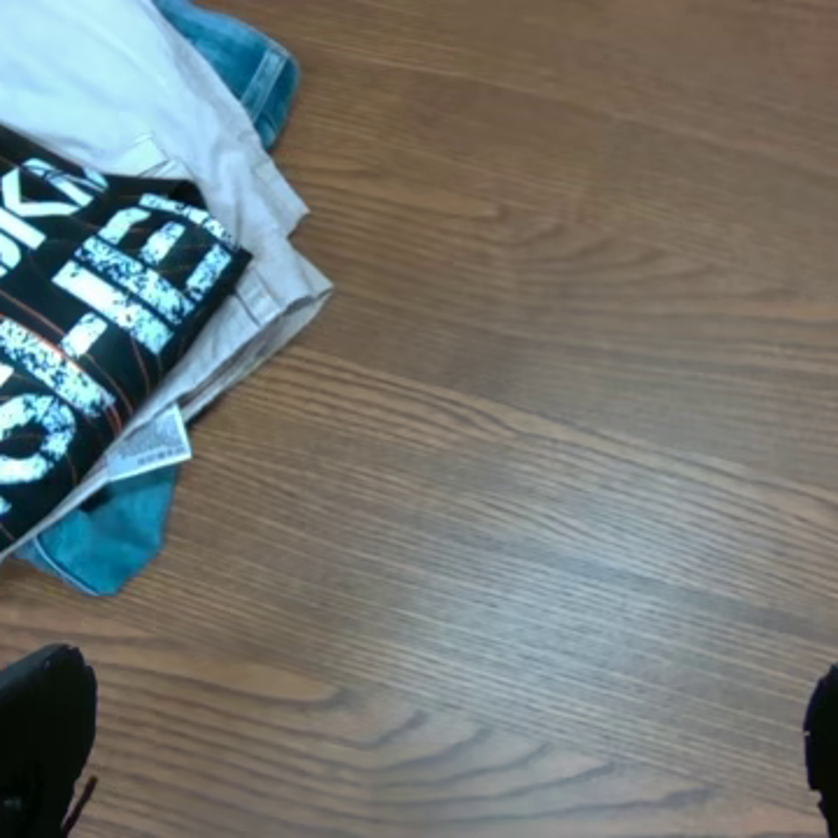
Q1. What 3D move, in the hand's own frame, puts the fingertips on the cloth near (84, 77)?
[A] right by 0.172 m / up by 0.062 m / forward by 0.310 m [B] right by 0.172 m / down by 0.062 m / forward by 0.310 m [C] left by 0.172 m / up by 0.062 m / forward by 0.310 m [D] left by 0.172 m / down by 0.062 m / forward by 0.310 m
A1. [C] left by 0.172 m / up by 0.062 m / forward by 0.310 m

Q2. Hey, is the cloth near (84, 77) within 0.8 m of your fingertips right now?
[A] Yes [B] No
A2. [A] Yes

